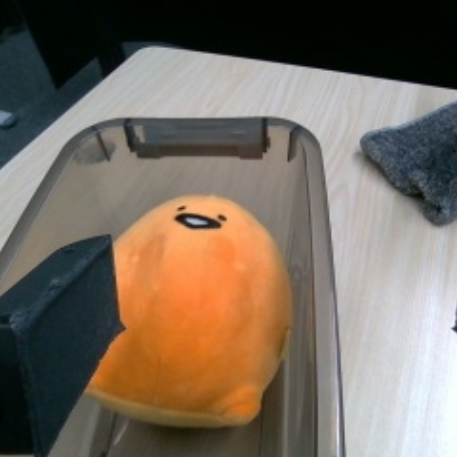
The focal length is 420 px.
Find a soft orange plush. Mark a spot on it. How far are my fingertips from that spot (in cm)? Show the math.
Where the fingertips would meet: pixel (286, 256), depth ≈ 11.4 cm
Soft orange plush: pixel (191, 360), depth ≈ 20.4 cm
Forward = object depth - fingertip depth = 20.4 - 11.4 = 9.0 cm
Right of the fingertips ≈ -3.9 cm
Down from the fingertips ≈ 5.8 cm
Total distance = √(forward² + right² + down²) = √(9.0² + (-3.9)² + 5.8²) = 11.4 cm
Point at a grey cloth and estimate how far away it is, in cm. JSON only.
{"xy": [410, 149], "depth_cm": 40.9}
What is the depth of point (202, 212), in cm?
25.0
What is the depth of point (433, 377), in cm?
28.5
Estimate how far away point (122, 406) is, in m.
0.22
